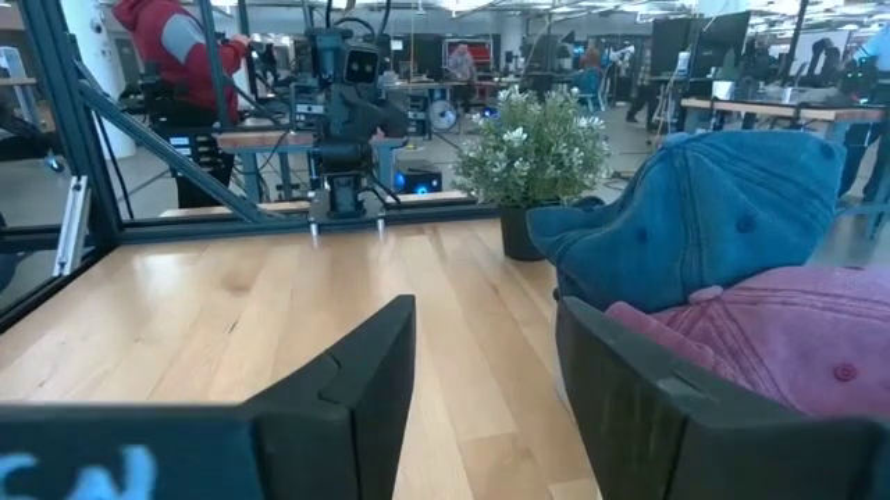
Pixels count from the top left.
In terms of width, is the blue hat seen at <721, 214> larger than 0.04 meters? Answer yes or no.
Yes.
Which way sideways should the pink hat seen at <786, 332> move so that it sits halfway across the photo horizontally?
Left.
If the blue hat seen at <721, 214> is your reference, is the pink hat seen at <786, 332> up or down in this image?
Down.
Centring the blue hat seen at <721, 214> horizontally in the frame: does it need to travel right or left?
Left.
